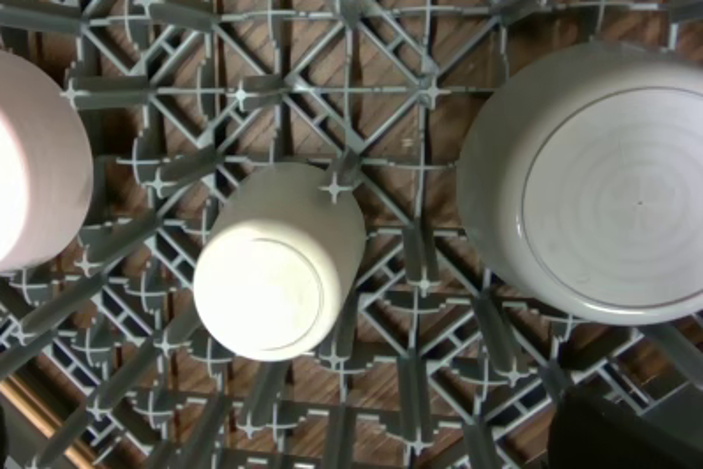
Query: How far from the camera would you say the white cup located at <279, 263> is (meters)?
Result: Estimated at 0.210 m.
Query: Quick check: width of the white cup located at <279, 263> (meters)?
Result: That'd be about 0.056 m.
